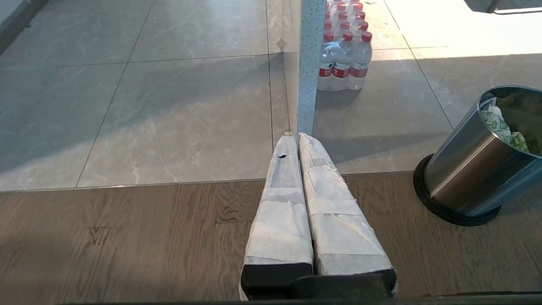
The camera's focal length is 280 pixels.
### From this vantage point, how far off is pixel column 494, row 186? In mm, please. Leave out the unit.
605

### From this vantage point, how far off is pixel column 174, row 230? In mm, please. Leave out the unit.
755

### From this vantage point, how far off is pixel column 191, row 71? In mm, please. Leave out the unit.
1183

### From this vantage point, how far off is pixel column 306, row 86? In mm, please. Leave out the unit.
578

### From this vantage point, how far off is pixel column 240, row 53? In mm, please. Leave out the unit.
1254

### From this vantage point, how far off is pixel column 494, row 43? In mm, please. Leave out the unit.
1204

